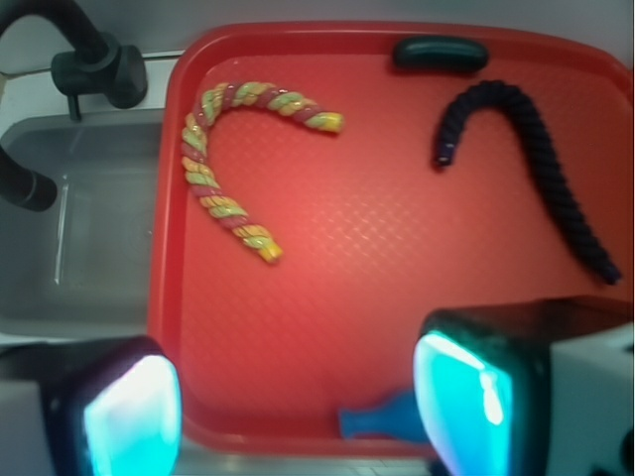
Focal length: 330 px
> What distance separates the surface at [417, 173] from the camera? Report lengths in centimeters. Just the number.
22.9
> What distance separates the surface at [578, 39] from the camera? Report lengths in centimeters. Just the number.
22.8
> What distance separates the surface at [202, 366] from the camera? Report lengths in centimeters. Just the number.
21.6
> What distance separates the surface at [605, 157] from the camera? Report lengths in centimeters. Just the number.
22.5
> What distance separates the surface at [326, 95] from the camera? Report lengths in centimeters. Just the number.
24.2
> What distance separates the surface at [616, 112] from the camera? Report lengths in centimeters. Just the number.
23.1
